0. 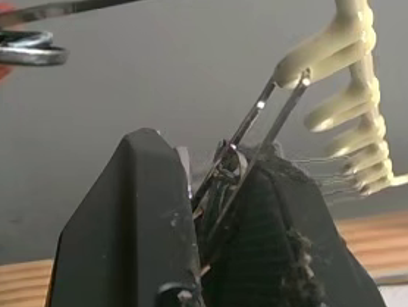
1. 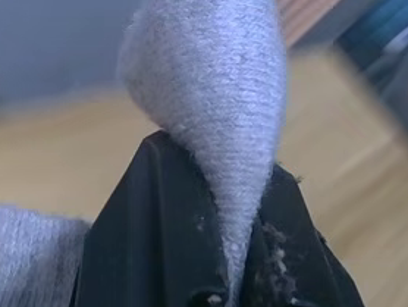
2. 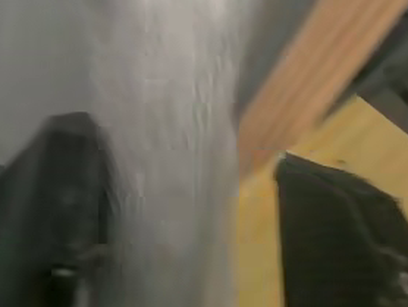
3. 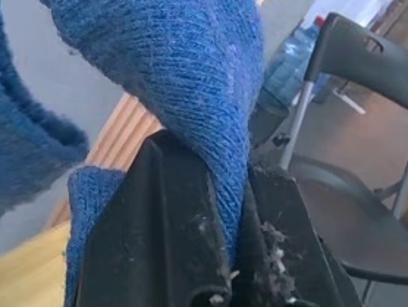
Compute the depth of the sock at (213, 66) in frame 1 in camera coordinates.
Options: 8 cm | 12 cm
8 cm
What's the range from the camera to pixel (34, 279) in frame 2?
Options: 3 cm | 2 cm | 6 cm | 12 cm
6 cm
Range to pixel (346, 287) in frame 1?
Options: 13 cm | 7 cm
7 cm
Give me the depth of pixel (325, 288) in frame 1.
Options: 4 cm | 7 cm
7 cm
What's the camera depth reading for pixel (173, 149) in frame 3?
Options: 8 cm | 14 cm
8 cm
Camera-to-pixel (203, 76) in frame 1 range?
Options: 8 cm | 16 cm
8 cm
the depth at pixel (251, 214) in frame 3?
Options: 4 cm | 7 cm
7 cm
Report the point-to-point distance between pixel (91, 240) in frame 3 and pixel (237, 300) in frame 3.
2 cm
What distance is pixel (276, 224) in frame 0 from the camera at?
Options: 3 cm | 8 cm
8 cm
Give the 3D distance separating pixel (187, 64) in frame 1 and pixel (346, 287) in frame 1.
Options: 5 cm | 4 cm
4 cm
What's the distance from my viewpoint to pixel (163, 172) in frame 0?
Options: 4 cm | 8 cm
8 cm
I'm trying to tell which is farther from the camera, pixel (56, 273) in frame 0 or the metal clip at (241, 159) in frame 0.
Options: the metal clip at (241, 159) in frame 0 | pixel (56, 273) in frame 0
the metal clip at (241, 159) in frame 0
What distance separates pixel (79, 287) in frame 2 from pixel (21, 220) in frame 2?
1 cm
